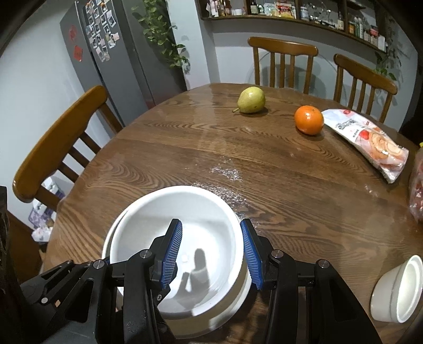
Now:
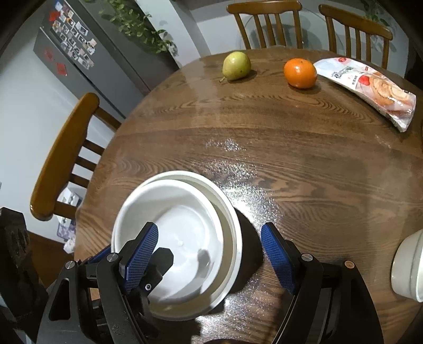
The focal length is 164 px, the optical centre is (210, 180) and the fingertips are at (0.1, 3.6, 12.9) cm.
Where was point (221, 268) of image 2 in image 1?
[228, 294]
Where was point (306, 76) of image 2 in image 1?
[314, 124]
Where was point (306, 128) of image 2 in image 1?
[307, 171]
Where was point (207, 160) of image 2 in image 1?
[211, 184]
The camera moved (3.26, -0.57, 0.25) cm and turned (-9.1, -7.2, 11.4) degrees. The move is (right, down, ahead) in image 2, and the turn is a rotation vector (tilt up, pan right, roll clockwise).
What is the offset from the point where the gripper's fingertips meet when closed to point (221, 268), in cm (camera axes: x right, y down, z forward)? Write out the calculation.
Match in image 1: (228, 294)
Lens distortion: too large to triangulate
Depth by eye ≈ 11.2 cm
Right of the camera ≈ 0.8 cm
Down from the camera ≈ 6.7 cm
Offset = (right, down, depth) - fingertips = (0.8, 6.7, 11.2) - (0.1, 3.6, 12.9) = (0.7, 3.1, -1.7) cm
Between the fingers? no
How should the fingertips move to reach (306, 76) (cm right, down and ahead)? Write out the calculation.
Match in image 1: (314, 124)
Lens distortion: too large to triangulate
Depth by eye ≈ 18.7 cm
Right of the camera ≈ 15.3 cm
Down from the camera ≈ -16.5 cm
Offset = (right, down, depth) - fingertips = (15.3, -16.5, 18.7) - (0.1, 3.6, 12.9) = (15.2, -20.1, 5.8) cm
Between the fingers? no
